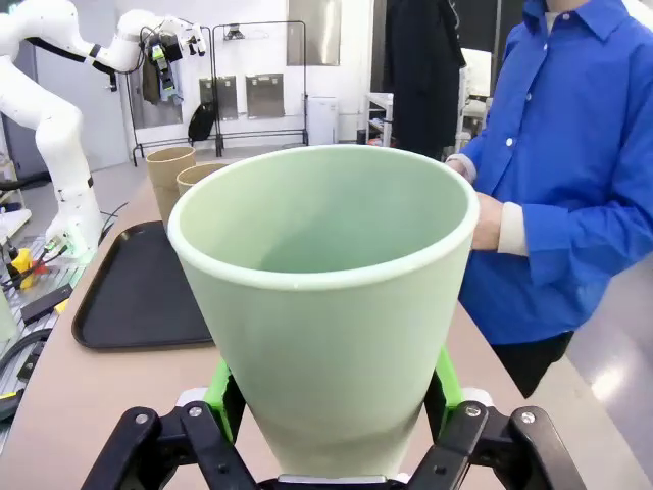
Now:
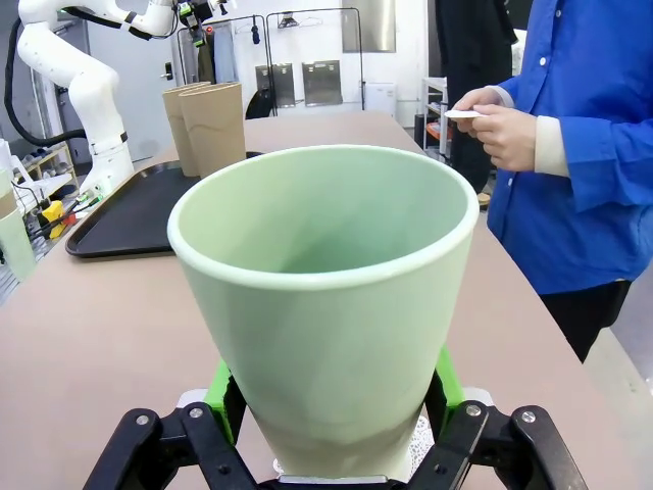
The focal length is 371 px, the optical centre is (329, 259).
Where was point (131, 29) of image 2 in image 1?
[94, 63]
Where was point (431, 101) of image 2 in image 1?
[372, 117]
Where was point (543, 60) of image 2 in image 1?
[509, 141]
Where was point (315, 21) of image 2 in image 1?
[261, 34]
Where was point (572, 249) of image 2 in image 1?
[526, 309]
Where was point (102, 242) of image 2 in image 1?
[105, 330]
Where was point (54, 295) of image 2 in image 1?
[79, 390]
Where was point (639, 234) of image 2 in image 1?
[585, 297]
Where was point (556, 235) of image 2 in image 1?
[512, 297]
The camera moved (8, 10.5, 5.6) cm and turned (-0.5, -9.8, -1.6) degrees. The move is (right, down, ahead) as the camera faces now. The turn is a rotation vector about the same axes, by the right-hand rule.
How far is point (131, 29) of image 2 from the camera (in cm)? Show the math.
Same point in image 1: (94, 63)
Lens distortion: too large to triangulate
Depth by eye ≈ 81.4 cm
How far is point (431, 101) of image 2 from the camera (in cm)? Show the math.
Same point in image 1: (372, 117)
Lens distortion: too large to triangulate
Depth by eye ≈ 327.8 cm
